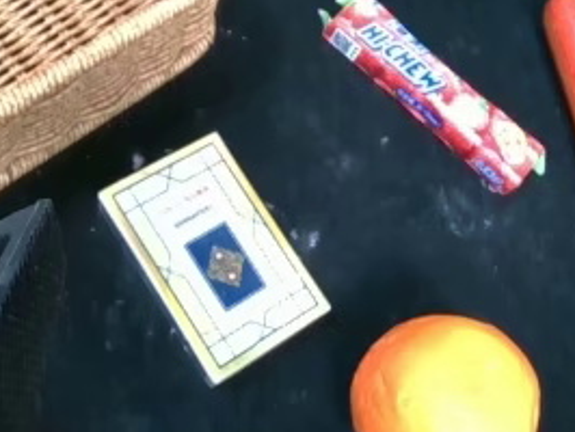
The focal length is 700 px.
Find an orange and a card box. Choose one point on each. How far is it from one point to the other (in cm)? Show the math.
Orange: at (448, 405), depth ~ 25.0 cm
Card box: at (215, 255), depth ~ 29.9 cm
Gap in the image plane ~ 10.1 cm
Depth gap = 29.9 - 25.0 = 4.9 cm
Distance = sqrt(gap in the image plane**2 + depth gap**2) = sqrt(10.1**2 + 4.9**2) = 11.2 cm
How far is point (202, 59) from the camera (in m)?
0.341
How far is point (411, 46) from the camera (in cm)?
34.5
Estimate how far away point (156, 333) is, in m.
0.301
